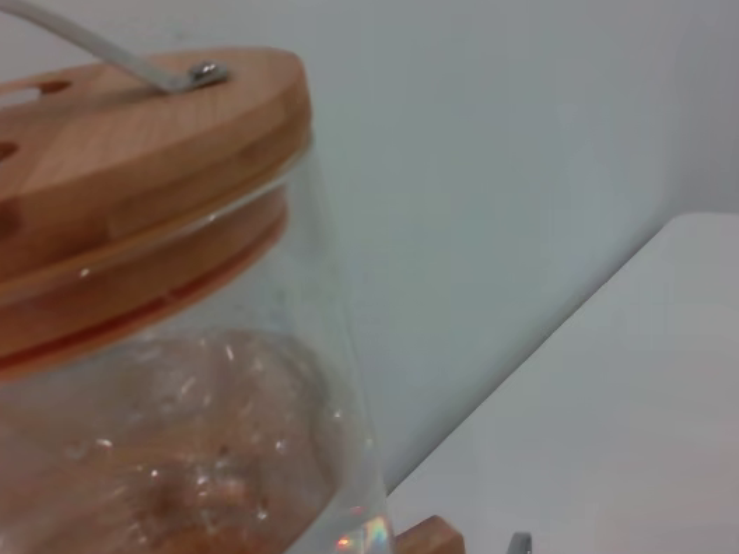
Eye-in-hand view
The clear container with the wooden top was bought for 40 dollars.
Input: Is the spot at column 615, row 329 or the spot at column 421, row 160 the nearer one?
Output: The spot at column 421, row 160
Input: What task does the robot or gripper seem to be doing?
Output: It seems to be moving in close to a clear container, perhaps to handle it or its lid.
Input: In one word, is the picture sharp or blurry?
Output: Blurry
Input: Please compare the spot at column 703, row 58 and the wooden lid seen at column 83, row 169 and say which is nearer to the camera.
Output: The wooden lid seen at column 83, row 169
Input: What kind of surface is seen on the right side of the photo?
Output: A plain white surface
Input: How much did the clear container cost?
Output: The clear container cost 40 dollars.
